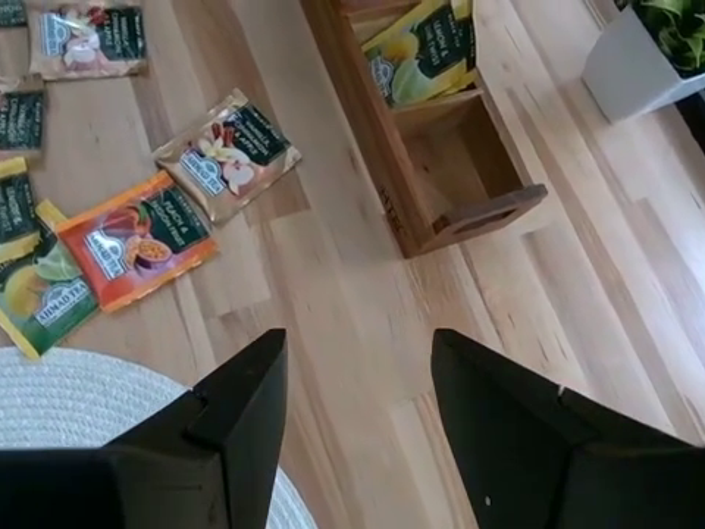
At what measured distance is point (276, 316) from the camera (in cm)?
29.2

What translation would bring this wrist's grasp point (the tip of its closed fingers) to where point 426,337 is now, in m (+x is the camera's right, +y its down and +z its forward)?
(0.043, 0.028, 0.198)

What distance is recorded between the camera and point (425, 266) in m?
0.321

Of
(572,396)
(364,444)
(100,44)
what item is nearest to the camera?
(572,396)

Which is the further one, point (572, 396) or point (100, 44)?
point (100, 44)

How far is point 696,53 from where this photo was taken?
0.959 ft

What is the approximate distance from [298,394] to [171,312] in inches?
3.59

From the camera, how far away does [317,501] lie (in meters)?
0.268

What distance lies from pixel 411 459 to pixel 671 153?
315 mm

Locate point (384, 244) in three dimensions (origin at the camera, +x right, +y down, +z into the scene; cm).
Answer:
(2.1, -1.3, 32.0)

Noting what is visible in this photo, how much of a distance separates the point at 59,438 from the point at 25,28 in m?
0.272

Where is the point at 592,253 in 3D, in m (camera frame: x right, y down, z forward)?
(0.171, -0.008, 0.350)

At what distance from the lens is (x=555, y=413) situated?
67 mm

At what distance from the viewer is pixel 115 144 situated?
301mm

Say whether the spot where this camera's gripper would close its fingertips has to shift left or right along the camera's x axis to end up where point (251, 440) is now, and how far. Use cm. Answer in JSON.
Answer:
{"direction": "left", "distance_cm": 1.9}

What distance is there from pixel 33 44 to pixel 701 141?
0.505 meters

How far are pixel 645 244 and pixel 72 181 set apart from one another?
1.314ft

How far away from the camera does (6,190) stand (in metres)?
0.273

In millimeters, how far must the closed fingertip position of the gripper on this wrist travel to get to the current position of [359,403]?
190

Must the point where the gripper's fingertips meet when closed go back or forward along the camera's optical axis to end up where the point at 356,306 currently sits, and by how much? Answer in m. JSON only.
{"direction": "forward", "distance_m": 0.194}

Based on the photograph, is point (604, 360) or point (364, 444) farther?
point (604, 360)

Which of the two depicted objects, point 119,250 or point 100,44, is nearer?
point 119,250

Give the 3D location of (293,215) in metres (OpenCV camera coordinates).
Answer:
(-0.040, -0.032, 0.313)

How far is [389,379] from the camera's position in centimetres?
29.5

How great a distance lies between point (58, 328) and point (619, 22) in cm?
41.3

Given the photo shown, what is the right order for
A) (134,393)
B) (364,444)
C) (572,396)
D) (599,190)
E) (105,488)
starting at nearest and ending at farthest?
(105,488)
(572,396)
(134,393)
(364,444)
(599,190)

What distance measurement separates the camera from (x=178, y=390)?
26.7 centimetres
